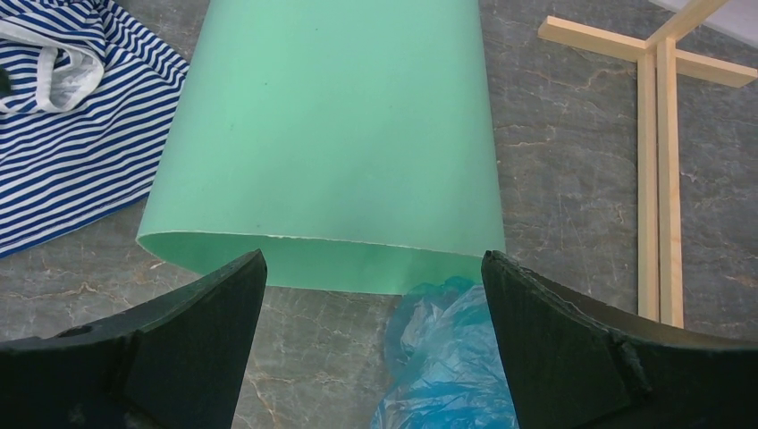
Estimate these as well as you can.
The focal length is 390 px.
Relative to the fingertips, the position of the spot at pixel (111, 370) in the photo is lower.
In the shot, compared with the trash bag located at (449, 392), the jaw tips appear higher.
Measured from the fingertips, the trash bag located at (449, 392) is 15.1 cm away.
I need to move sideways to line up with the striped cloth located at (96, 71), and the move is 27.7 cm left.
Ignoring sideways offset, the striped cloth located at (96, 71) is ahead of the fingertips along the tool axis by 26.8 cm.
